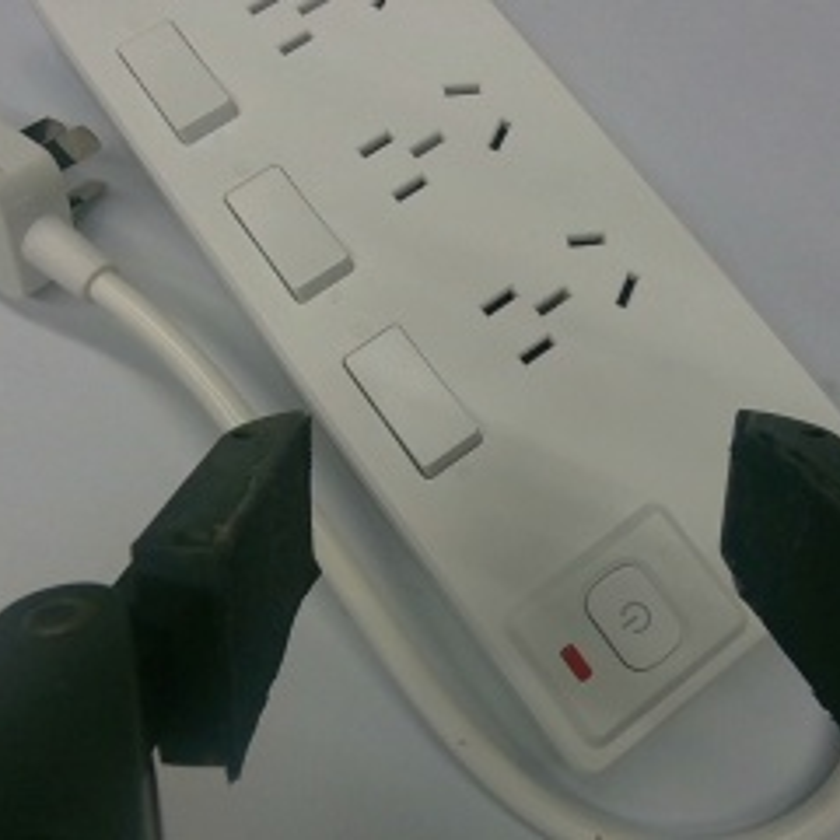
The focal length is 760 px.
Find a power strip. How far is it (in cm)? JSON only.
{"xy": [526, 348], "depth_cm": 15.3}
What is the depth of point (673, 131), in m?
0.193
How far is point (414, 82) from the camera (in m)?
0.167
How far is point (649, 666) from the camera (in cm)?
13.7
